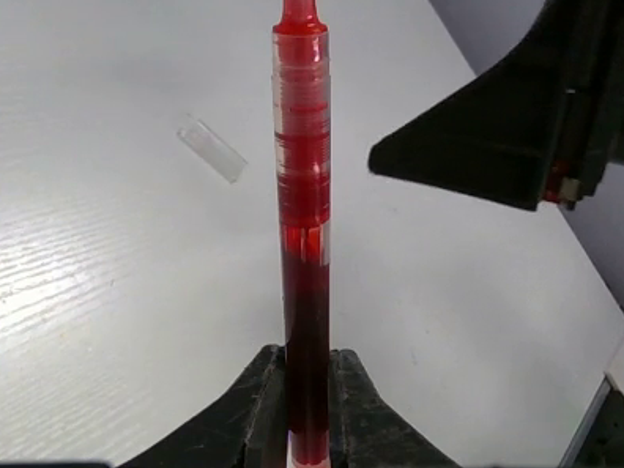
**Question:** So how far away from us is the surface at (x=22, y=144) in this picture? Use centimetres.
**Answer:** approx. 30.8 centimetres

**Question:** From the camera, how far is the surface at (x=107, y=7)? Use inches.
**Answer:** approx. 15.3 inches

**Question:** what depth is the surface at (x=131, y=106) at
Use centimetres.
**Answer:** approx. 36.3 centimetres

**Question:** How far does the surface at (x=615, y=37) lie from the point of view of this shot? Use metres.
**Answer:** approx. 0.239 metres

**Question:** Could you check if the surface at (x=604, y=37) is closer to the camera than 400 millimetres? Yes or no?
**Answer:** yes

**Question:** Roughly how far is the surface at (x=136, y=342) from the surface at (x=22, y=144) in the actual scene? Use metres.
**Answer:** approx. 0.111 metres

